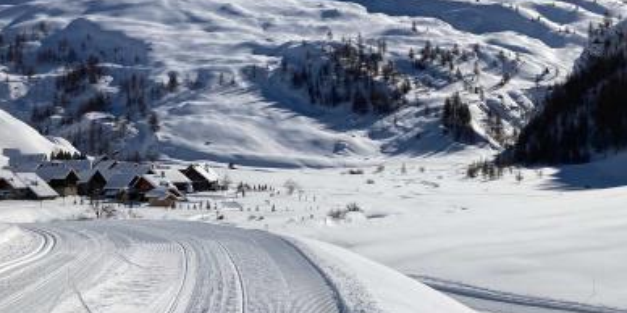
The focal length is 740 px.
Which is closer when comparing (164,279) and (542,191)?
(164,279)

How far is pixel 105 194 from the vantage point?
76546mm

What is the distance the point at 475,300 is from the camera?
15482 mm

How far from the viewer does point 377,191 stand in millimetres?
74231

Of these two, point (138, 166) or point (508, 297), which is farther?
point (138, 166)

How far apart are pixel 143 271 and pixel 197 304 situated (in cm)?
467

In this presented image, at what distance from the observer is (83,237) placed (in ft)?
82.3

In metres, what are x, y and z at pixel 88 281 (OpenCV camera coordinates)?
(-4.35, 2.41, 14.09)

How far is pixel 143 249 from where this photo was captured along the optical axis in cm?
2118

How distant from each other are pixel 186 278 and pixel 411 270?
24.2 ft

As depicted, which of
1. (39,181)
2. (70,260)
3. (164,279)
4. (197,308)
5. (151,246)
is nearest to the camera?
(197,308)

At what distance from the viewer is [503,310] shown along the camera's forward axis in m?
14.3

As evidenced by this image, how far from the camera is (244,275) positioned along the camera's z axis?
50.6 ft

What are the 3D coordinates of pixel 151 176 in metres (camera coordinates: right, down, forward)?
(-16.59, 2.07, 74.67)

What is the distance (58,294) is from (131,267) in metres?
4.33

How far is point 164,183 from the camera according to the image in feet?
244

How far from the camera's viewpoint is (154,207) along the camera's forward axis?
219 feet

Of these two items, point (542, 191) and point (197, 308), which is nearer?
point (197, 308)

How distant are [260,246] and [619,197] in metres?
14.0

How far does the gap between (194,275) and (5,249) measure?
24.0 ft

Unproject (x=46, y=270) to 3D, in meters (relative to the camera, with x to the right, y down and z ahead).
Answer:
(-5.77, 2.46, 15.74)

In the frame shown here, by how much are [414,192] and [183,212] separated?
21621 millimetres

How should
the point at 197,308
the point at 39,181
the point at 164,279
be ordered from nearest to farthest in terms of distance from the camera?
1. the point at 197,308
2. the point at 164,279
3. the point at 39,181
